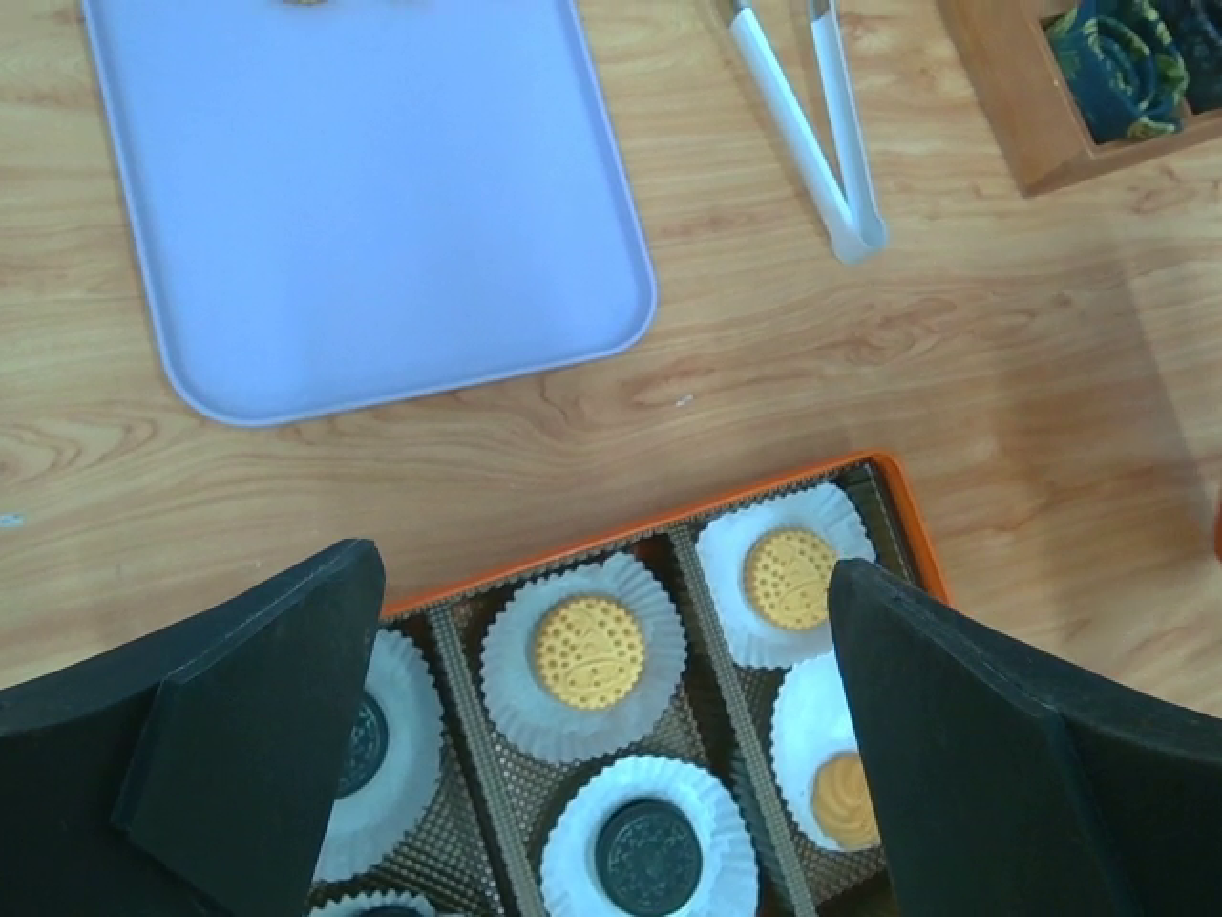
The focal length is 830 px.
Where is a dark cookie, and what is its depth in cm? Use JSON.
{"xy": [646, 849], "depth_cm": 34.8}
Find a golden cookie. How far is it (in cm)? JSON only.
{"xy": [590, 640], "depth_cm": 35.7}
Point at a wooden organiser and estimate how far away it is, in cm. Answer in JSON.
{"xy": [1056, 157], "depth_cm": 46.7}
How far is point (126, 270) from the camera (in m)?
0.346
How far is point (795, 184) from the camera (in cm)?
45.0
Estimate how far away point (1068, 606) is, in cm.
45.1
